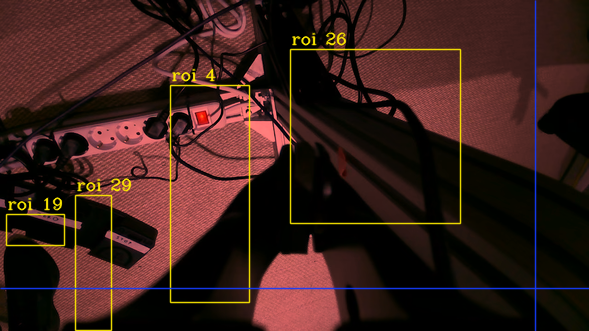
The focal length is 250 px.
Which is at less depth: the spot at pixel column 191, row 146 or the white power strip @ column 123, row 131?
Going with the white power strip @ column 123, row 131.
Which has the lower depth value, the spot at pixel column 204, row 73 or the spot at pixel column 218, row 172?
The spot at pixel column 204, row 73, by the look of it.
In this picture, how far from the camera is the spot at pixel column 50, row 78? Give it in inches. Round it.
It's roughly 18 in from the lens.
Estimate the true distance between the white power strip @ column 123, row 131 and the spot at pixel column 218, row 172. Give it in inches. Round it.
approx 9 in
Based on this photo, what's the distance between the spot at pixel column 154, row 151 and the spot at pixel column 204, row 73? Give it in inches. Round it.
That's roughly 8 in.
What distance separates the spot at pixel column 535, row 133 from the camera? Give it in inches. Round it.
About 34 in from the camera.
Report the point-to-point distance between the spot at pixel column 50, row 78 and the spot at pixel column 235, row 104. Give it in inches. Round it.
I get 13 in.
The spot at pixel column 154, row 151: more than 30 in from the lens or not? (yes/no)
no
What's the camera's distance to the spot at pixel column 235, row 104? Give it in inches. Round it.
The depth is 20 in.
